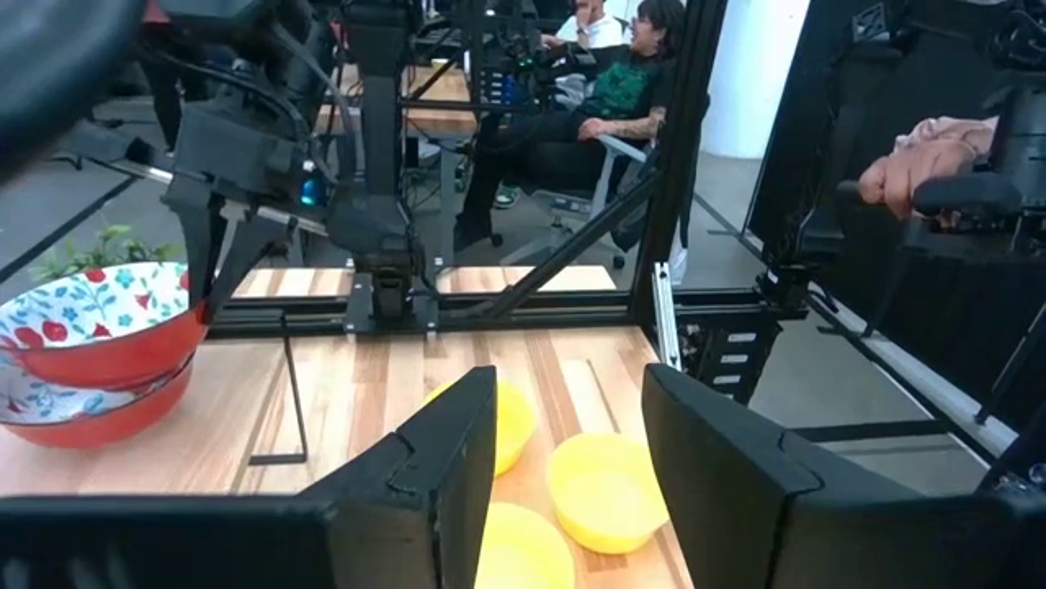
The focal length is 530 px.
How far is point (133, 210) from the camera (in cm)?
277.7
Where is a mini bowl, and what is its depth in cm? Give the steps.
Location: (612, 512)
Edges: (587, 434), (624, 552)
Apparent size = sqrt((624 - 587)**2 + (552 - 434)**2) = 124 px
Physical size ~ 11.6 cm
Distance from the camera = focal length * physical size / apparent size = 530 * 11.6 / 124 = 49.6 cm
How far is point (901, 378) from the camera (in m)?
2.109
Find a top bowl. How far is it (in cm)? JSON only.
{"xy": [74, 329], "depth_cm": 36.5}
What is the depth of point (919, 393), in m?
2.040
